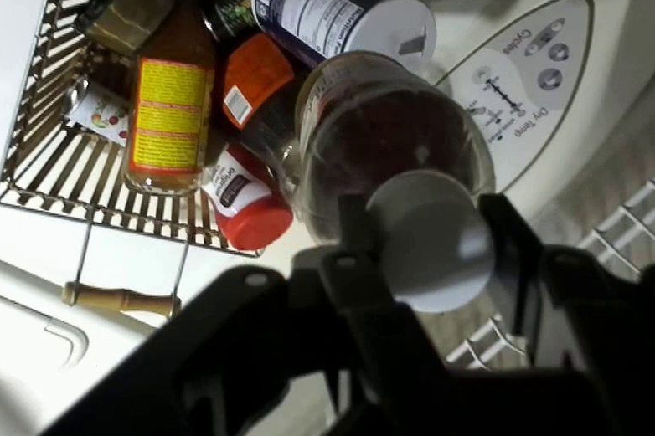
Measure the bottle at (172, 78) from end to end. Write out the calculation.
Actual span ≈ 16.6 cm
Opposite edges: (161, 193), (181, 0)
Span in pixels = √((181 − 161)² + (193 − 0)²) = 194 px
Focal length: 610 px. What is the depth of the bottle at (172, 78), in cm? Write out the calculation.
Distance from the camera = focal length × actual span ÷ span in pixels = 610 × 16.6 ÷ 194 = 52.2 cm
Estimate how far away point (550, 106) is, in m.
0.572
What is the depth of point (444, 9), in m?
0.644
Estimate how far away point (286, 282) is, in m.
0.125
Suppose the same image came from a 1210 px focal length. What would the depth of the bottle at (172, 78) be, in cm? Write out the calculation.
Distance from the camera = focal length × actual span ÷ span in pixels = 1210 × 16.6 ÷ 194 = 103.5 cm
